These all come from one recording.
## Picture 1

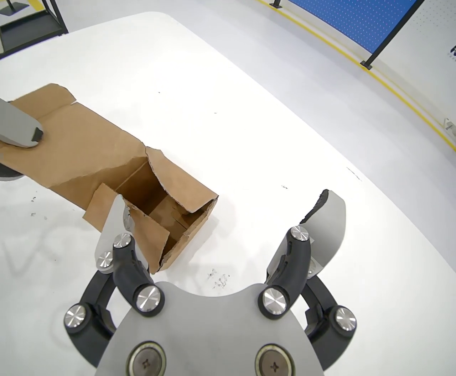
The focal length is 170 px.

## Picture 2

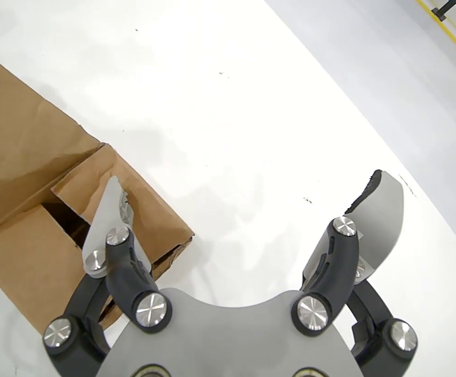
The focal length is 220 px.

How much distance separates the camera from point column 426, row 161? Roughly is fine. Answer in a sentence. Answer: I'd say 1139 mm.
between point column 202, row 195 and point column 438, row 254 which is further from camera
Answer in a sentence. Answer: Point column 438, row 254 is farther.
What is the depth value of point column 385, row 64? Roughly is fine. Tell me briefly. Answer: 1215 mm or so.
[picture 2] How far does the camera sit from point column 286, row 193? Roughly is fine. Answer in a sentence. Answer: It's 231 mm away.
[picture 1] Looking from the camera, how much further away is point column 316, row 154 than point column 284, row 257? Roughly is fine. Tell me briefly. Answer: 228 mm, approximately.
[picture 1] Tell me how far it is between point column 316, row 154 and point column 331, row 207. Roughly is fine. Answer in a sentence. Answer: My estimate is 265 mm.
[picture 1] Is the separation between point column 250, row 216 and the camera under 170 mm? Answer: no
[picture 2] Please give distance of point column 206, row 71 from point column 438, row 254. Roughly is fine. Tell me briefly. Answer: 361 mm or so.
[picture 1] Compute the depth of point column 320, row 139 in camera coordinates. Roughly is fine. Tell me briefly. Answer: 316 mm or so.
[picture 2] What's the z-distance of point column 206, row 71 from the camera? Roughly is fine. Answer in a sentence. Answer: It's 242 mm away.
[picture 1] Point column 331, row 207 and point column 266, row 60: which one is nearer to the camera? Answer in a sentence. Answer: That would be point column 331, row 207.
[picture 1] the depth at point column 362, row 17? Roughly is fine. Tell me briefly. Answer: 1507 mm from the camera.
